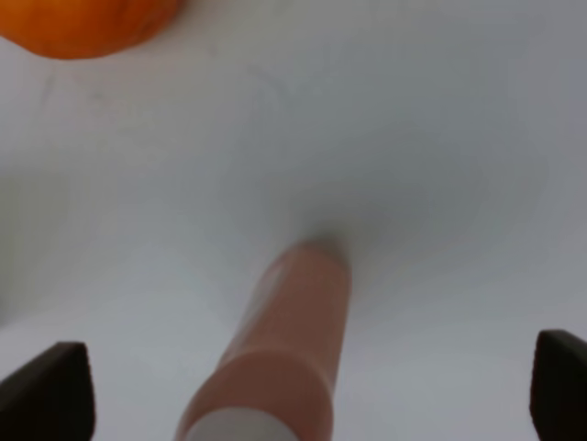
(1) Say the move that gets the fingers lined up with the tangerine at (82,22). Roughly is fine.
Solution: 62 mm left, 67 mm up.
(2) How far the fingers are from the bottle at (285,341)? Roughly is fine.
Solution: ~30 mm.
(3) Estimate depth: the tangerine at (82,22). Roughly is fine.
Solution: ~152 mm.
